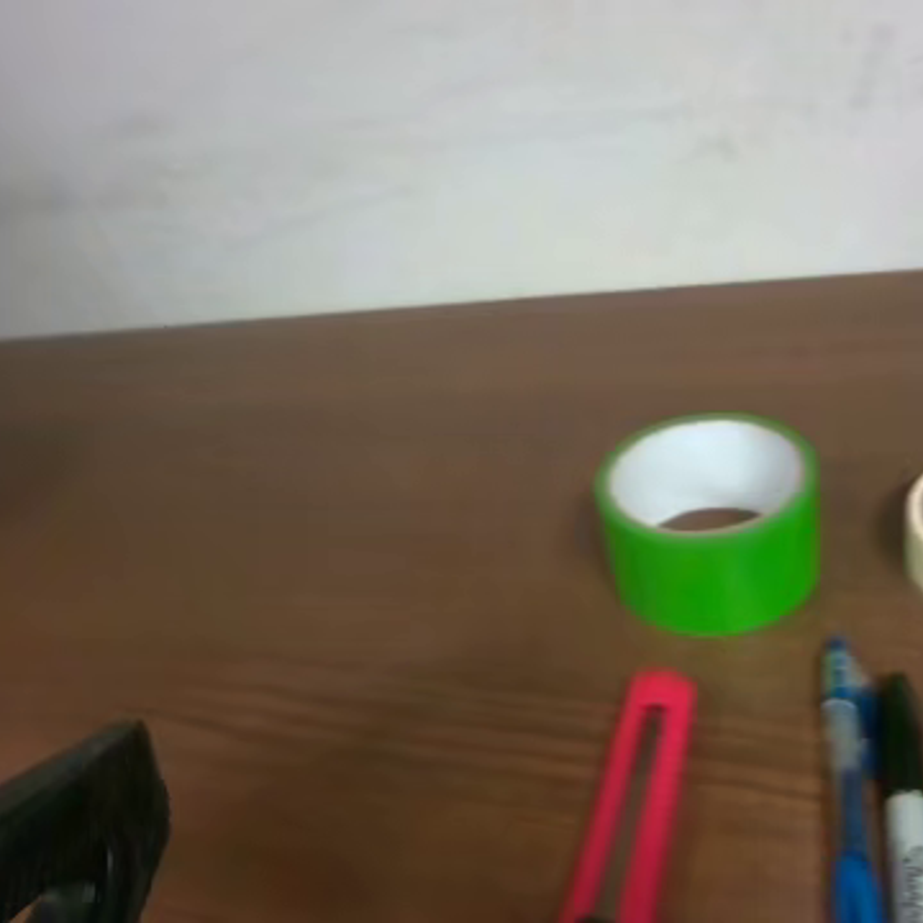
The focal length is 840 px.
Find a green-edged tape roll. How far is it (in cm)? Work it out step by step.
Pixel: (714, 580)
Opposite edges: (607, 533), (816, 515)
Apparent span = √((816 − 607)² + (533 − 515)²) = 210 px
Real span ≈ 8.2 cm
Depth = focal length × real span / apparent span = 840 × 8.2 / 210 = 32.8 cm
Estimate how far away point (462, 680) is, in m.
0.341
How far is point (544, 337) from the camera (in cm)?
59.9
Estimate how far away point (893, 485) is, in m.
0.393
